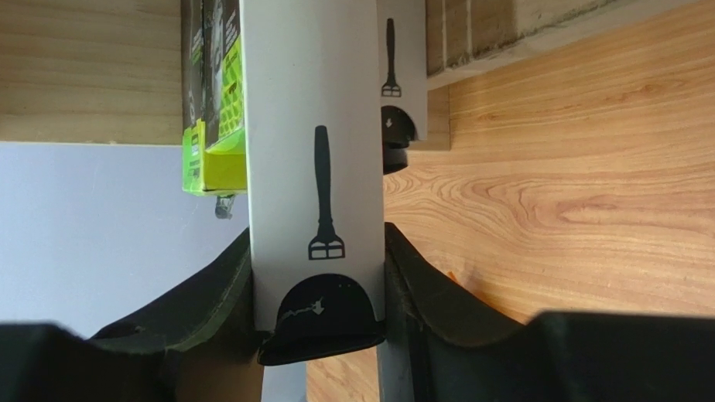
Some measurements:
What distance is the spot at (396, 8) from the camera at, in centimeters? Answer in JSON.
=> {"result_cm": 17.1}
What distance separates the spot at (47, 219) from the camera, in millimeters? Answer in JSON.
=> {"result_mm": 751}
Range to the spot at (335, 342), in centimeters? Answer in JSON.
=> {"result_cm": 11.7}
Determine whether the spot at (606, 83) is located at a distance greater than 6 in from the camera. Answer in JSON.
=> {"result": true}
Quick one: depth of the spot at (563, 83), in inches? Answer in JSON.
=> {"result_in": 15.4}
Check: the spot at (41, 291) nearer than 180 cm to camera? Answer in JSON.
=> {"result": true}
